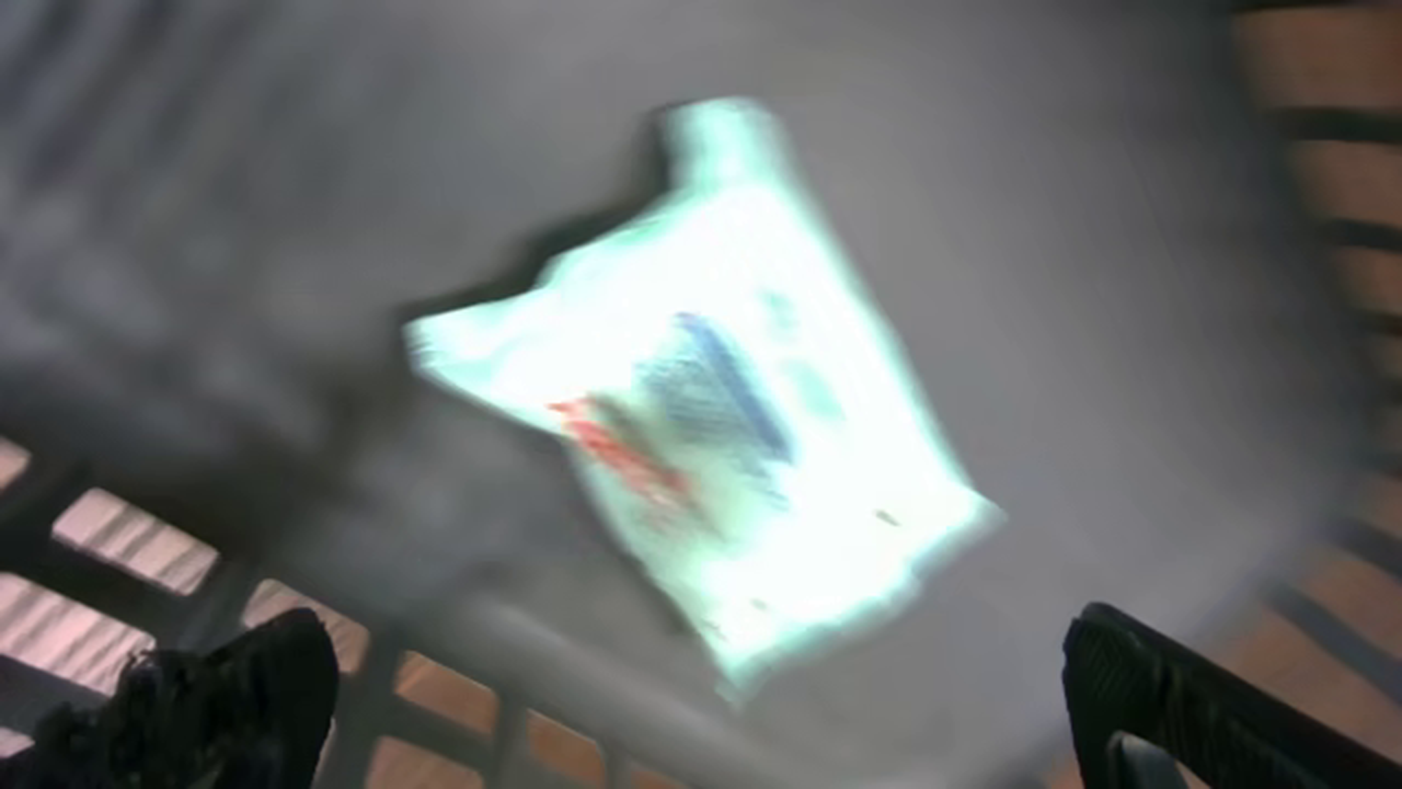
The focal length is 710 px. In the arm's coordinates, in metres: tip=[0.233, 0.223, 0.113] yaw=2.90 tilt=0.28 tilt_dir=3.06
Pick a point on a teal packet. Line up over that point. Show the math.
Teal packet: at (693, 351)
Going straight down, the gripper lands at: (604, 401)
Gap right in the image: about 0.021 m
Gap up in the image: about 0.010 m
Image right, in the arm's axes = (cos(yaw), sin(yaw)) = (cos(2.90), sin(2.90)) = (-0.971, 0.239)
Image up, in the arm's axes = (-sin(yaw), cos(yaw)) = (-0.239, -0.971)
Move = gap right * image right + gap up * image up = 0.021 * (-0.971, 0.239) + 0.010 * (-0.239, -0.971) = (-0.023, -0.005) m
Goal = tip + move = (0.233, 0.223) + (-0.023, -0.005) = (0.210, 0.218) m
Length of the move = sqrt((-0.023)^2 + (-0.005)^2) = 0.024 m
Already lined up (within 0.02 m)? 0.024 >= 0.02, so no
